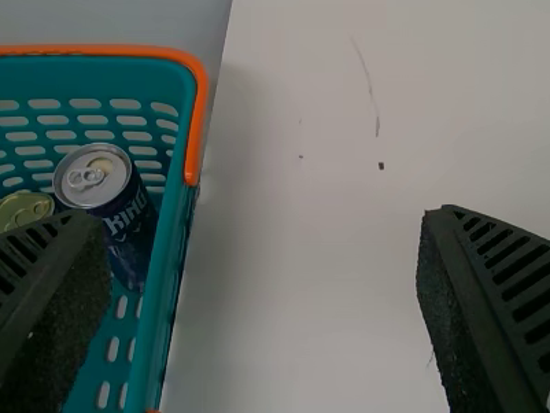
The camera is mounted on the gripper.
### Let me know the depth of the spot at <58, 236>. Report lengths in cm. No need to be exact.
11cm

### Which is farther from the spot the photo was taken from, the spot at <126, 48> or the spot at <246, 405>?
the spot at <126, 48>

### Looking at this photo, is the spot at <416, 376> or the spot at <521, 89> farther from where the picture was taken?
the spot at <521, 89>

